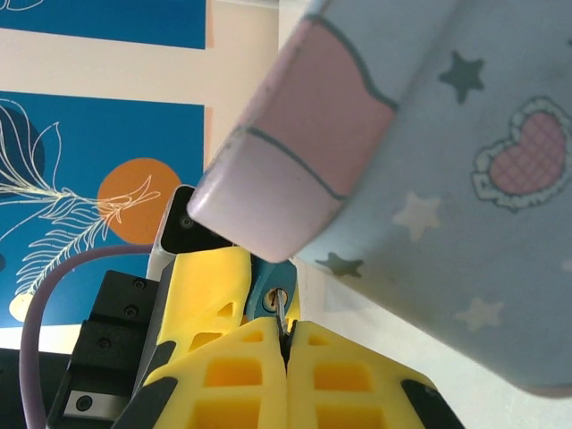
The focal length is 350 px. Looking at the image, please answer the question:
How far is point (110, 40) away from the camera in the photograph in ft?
2.084

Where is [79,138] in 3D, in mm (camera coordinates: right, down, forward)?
(-368, -136, 628)

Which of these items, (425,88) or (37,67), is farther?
(37,67)

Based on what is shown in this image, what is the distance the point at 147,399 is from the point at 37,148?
70.8 cm

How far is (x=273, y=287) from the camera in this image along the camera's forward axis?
0.110m

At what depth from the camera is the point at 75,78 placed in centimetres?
62.5

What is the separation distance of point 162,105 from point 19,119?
0.242m

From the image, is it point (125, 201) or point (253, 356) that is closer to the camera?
point (253, 356)

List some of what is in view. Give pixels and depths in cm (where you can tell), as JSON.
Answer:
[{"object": "key", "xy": [281, 310]}, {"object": "padlock", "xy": [266, 281], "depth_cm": 10.8}]

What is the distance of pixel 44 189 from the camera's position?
2.026ft

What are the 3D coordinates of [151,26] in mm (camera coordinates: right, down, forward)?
(-248, -351, 649)

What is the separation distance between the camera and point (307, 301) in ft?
1.404

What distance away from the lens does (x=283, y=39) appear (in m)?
0.586

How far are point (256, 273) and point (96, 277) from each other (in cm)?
63.1

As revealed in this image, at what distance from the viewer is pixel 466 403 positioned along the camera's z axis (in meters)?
0.167

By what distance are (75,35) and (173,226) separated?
62.3 centimetres

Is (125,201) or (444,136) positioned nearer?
(444,136)

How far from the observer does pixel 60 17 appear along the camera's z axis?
0.617 m
